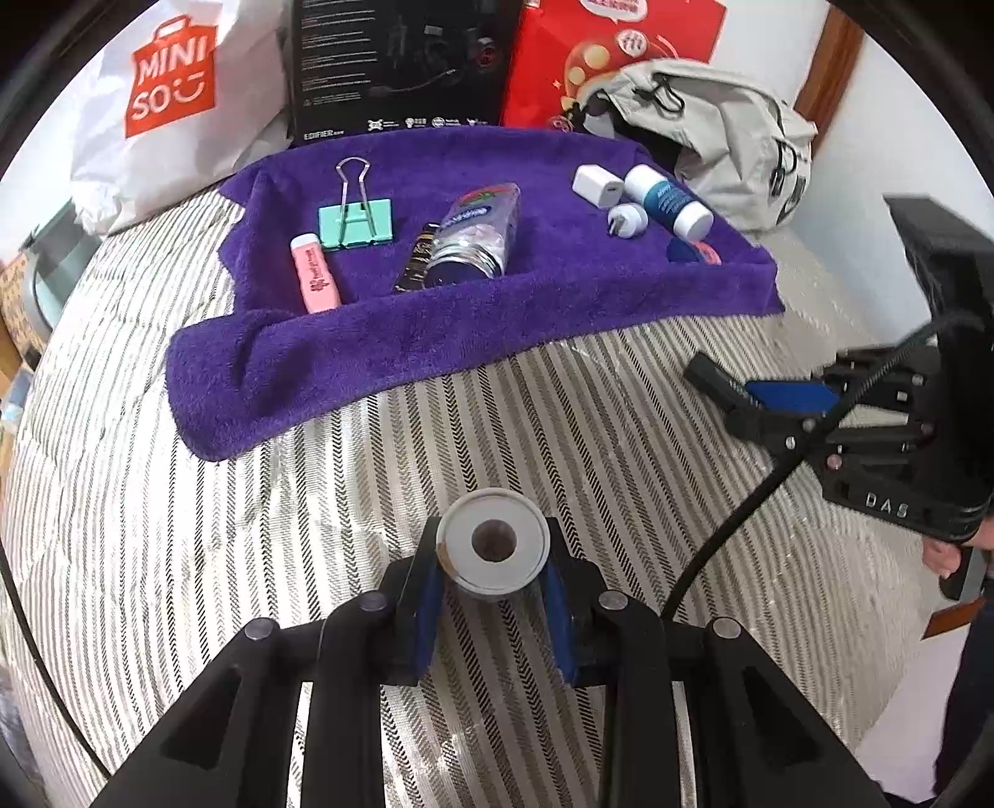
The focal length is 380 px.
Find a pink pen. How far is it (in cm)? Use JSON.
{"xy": [319, 290], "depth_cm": 15.2}
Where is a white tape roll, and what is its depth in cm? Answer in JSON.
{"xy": [491, 545], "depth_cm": 10.4}
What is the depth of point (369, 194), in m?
0.219
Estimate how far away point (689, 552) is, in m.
0.135
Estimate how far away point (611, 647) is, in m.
0.068
